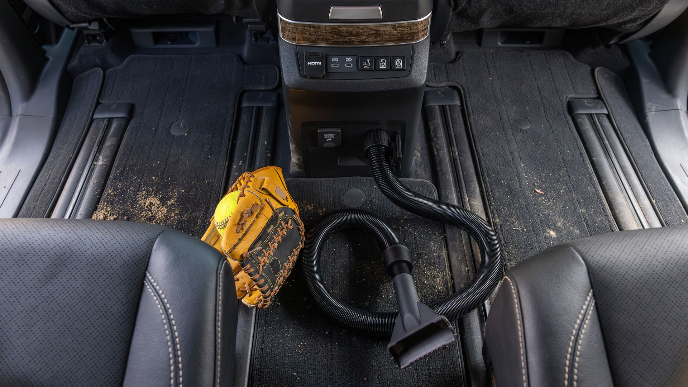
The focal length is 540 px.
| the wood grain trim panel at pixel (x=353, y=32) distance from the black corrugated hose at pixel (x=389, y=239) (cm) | 46 |
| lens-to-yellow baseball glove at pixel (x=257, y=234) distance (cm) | 111 |
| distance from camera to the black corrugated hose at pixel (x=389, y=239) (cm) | 123 |
